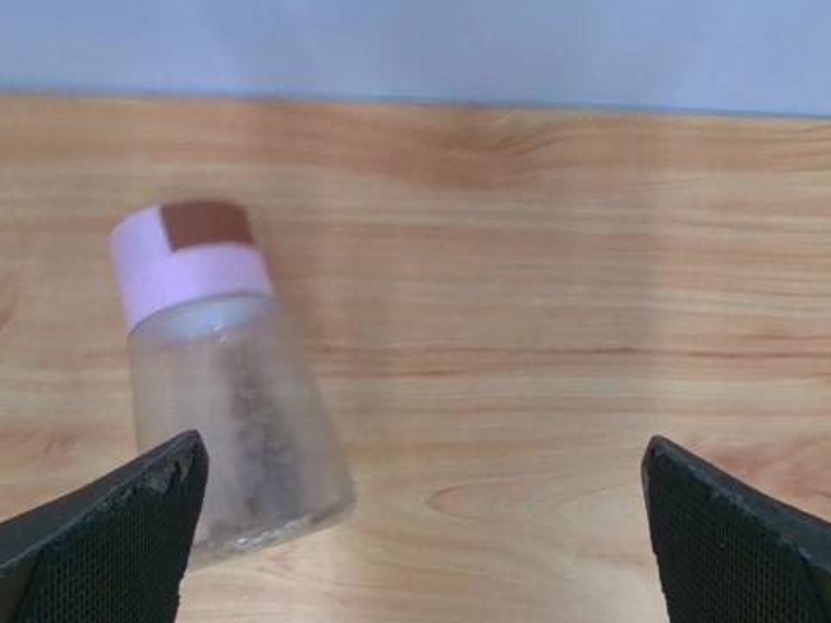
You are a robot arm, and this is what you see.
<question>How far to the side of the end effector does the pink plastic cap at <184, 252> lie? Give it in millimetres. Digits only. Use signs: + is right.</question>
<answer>-73</answer>
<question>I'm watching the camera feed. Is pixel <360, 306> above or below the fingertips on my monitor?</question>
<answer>above</answer>
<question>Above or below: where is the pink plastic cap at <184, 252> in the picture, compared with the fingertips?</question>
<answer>above</answer>
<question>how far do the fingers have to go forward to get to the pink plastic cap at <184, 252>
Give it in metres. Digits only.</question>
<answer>0.084</answer>
